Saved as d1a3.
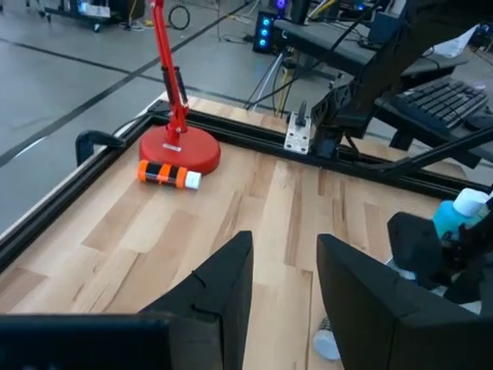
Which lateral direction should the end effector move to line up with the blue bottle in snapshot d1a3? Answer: right
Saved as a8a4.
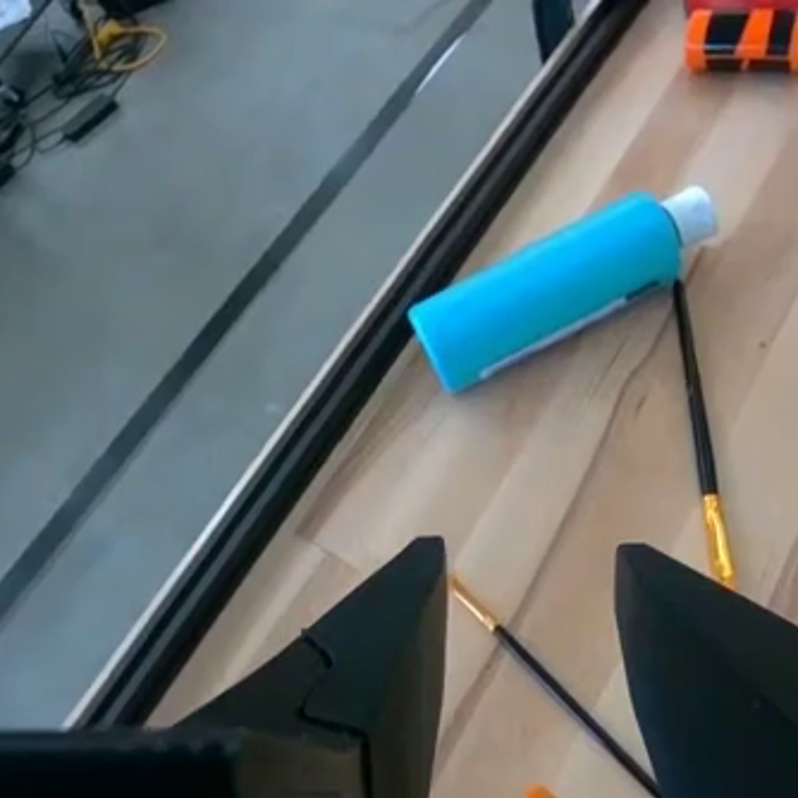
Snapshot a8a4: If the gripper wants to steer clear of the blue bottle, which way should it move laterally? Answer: left
